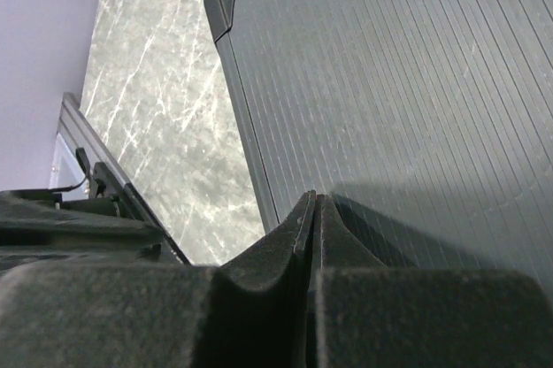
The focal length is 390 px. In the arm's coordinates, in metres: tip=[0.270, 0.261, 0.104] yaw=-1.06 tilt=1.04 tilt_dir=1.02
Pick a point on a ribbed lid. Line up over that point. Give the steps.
Ribbed lid: pixel (500, 77)
Going straight down, the gripper lands at: (321, 201)
Gap right in the picture ≈ 0.066 m
Gap up in the picture ≈ 0.041 m
Picture right, in the arm's axes = (cos(yaw), sin(yaw)) = (cos(-1.06), sin(-1.06)) = (0.489, -0.872)
Picture up, in the arm's axes = (-sin(yaw), cos(yaw)) = (0.872, 0.489)
Move = gap right × picture right + gap up × picture up = 0.066 × (0.489, -0.872) + 0.041 × (0.872, 0.489) = (0.068, -0.038) m
Goal = tip + move = (0.270, 0.261) + (0.068, -0.038) = (0.338, 0.223) m
Length of the move = √(0.068² + (-0.038)²) = 0.078 m
Lined up to begin with (within 0.02 m)? 0.078 ≥ 0.02, so no
